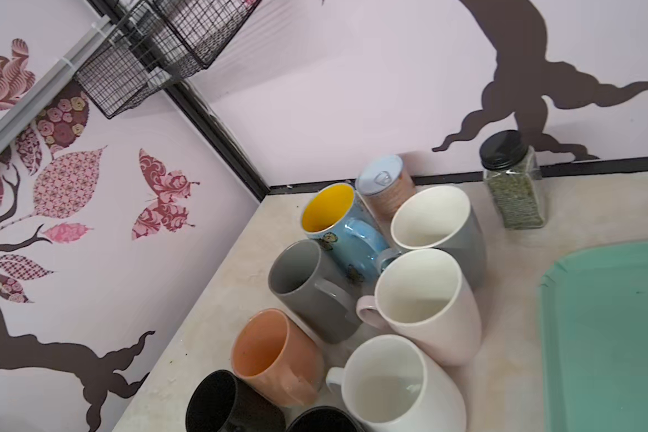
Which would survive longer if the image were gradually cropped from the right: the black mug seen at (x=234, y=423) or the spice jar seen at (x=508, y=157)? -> The black mug.
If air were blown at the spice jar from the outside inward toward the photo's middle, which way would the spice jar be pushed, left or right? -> Left.
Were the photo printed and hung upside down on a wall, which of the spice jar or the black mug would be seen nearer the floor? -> The spice jar.
